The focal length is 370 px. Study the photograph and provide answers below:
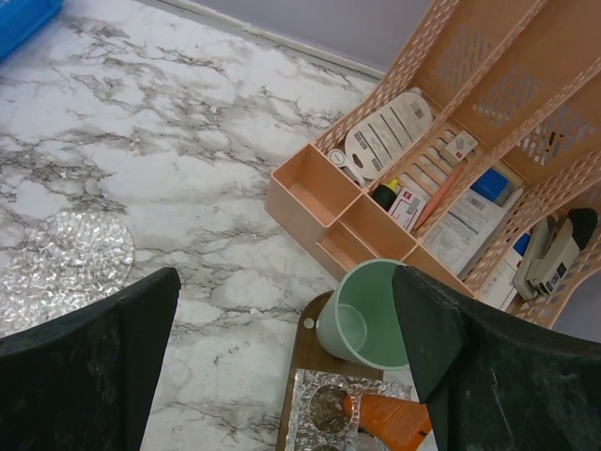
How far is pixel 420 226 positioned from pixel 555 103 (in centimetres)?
19.8

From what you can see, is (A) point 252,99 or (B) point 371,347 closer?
(B) point 371,347

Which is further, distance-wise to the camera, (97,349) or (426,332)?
(426,332)

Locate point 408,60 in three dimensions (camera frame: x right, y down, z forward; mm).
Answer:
(135, -211, 465)

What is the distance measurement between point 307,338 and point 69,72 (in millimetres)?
464

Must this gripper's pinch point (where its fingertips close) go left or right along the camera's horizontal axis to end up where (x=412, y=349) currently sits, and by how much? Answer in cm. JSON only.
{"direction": "right", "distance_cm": 4.4}

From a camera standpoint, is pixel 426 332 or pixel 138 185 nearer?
pixel 426 332

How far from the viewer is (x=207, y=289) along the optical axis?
1.377 ft

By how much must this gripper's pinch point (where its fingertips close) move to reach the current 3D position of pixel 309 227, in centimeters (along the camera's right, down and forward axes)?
(1.5, -1.8, 25.8)

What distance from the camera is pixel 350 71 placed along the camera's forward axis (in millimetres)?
583

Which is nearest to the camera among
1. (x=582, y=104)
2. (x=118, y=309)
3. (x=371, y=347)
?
(x=118, y=309)

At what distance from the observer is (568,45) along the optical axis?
15.70 inches

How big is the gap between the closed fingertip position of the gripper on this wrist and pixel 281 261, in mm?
300

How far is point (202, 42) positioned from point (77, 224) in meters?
0.321

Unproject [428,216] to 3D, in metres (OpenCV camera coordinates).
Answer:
(0.169, -0.014, 0.494)

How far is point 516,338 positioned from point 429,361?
0.041m

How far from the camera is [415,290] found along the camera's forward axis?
122 mm

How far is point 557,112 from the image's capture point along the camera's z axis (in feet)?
1.486

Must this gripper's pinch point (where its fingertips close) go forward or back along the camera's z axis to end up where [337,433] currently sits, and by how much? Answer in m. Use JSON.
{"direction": "forward", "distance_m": 0.144}

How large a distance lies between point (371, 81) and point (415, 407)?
48.3 centimetres

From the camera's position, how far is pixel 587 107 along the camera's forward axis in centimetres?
42.6

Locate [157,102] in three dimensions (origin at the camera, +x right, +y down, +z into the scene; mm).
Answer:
(-196, -168, 497)

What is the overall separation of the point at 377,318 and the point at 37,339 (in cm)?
34.2

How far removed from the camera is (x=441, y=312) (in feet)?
0.327

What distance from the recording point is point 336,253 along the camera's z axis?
0.451 meters

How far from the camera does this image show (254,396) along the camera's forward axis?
0.389 metres

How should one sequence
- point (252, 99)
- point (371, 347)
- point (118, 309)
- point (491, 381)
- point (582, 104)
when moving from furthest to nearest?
point (252, 99) > point (582, 104) > point (371, 347) > point (118, 309) > point (491, 381)
